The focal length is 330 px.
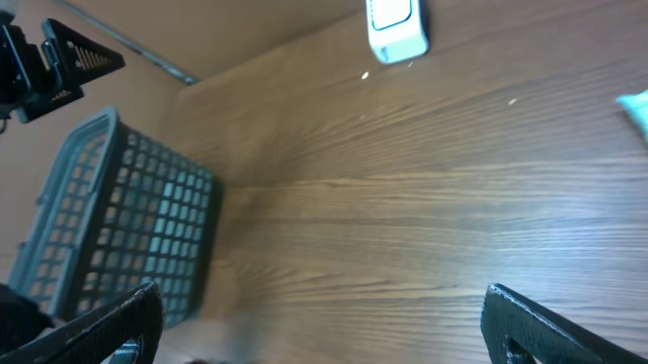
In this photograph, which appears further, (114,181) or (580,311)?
(114,181)

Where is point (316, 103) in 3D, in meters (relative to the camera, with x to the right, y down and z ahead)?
(-0.010, -0.160, 0.685)

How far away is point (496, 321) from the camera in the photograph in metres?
0.087

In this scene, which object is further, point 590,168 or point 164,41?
point 164,41

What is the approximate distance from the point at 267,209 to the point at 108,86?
0.726 m

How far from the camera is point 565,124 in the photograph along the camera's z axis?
402mm

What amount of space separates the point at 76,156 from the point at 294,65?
1.662ft

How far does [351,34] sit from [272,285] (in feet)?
1.736

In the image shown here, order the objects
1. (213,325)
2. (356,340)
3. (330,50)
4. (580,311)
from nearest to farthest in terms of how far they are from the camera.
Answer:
(580,311), (356,340), (213,325), (330,50)

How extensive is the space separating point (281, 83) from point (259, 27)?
0.531ft

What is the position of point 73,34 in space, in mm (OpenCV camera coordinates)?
(-260, -153, 342)

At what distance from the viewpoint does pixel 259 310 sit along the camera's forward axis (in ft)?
1.966

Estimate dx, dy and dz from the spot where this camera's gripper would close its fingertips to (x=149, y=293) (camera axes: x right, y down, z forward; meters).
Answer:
(-0.046, -0.004, -0.007)

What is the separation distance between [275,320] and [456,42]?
1.826 ft

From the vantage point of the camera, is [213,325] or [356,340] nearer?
[356,340]

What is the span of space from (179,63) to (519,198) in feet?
3.354

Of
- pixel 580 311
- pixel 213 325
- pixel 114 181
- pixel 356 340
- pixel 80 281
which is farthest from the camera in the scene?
pixel 213 325

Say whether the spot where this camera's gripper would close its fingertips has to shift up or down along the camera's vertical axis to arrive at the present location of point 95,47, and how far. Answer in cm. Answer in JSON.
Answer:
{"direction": "up", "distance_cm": 18.3}

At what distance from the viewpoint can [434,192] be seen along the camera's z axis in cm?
47.5

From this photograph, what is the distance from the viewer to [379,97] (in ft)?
1.940

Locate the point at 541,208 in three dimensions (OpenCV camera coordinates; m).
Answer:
(0.264, 0.034, 0.391)

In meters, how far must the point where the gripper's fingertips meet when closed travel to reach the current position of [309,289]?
0.478

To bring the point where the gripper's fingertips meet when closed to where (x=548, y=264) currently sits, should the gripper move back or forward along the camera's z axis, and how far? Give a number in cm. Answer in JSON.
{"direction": "forward", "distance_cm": 27.4}

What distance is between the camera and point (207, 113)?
37.43 inches

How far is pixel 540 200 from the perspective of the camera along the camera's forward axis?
0.393 m

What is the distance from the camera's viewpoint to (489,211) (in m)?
0.423

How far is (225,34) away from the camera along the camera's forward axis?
0.863 metres
